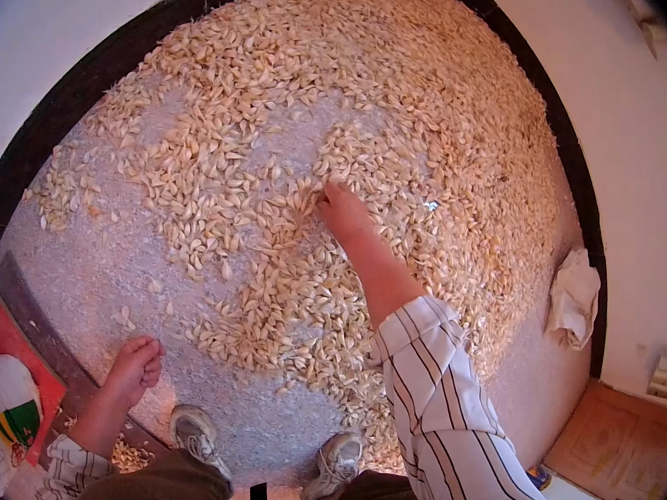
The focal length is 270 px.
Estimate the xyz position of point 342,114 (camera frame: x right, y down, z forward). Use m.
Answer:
(0.020, -0.258, 0.473)

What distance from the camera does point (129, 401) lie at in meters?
0.247

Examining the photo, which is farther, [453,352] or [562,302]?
[562,302]

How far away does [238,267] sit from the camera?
429 mm

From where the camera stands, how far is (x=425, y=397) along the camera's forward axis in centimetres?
21.1

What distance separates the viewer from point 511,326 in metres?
0.667

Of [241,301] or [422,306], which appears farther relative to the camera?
[241,301]

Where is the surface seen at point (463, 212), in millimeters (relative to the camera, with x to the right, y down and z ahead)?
(296, -87, 568)

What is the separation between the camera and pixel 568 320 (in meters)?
0.731

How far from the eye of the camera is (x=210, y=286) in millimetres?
410

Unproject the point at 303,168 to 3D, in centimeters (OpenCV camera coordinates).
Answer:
(-5.1, -14.1, 45.6)

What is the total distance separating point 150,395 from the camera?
365mm

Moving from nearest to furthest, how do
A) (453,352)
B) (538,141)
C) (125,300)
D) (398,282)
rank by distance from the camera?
(453,352) < (398,282) < (125,300) < (538,141)

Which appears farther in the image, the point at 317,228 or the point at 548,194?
the point at 548,194

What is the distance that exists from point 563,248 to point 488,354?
653 millimetres

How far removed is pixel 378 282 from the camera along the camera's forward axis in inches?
13.06

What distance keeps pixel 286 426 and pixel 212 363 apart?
206mm

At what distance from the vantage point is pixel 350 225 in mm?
388

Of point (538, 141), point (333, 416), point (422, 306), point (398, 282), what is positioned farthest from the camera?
point (538, 141)

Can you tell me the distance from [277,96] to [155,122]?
221 mm

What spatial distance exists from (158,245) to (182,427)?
1.079ft

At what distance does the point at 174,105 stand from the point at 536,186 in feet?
3.301

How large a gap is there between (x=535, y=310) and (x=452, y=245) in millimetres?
537
